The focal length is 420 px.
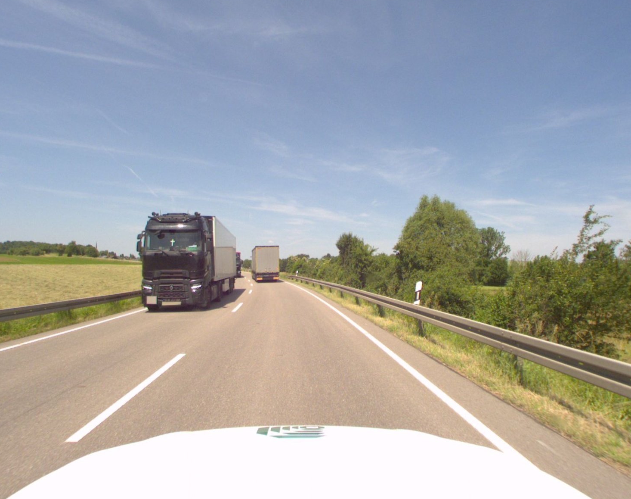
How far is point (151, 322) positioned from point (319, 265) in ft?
157

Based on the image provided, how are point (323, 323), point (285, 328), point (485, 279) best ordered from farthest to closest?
point (485, 279) → point (323, 323) → point (285, 328)

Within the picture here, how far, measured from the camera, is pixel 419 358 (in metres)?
7.12

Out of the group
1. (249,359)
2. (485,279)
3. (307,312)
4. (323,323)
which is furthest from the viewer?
(485,279)

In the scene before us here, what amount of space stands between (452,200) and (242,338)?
67065 millimetres

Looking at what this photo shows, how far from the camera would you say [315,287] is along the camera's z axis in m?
30.5

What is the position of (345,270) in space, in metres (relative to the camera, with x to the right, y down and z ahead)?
(2.80, 2.06, 40.42)

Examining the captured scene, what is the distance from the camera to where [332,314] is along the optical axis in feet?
45.9

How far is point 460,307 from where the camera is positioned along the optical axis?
2042 cm

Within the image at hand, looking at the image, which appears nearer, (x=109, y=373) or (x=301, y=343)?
(x=109, y=373)

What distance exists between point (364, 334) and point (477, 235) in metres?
64.5

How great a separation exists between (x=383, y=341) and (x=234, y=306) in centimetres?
985

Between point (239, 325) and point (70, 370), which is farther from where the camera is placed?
point (239, 325)

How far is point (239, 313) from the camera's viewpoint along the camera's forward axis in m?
14.6

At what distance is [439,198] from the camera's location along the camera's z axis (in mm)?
69815

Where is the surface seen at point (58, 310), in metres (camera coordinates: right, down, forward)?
(-7.76, 1.81, 11.96)

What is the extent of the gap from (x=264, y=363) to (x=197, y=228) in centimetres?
1114

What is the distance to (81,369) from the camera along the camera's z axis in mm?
6259

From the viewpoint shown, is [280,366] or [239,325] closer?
[280,366]

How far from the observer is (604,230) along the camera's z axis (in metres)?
11.8

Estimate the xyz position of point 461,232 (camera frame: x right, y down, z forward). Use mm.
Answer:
(22200, -2542, 66265)

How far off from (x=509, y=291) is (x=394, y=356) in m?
8.74

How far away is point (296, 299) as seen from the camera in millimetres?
20930
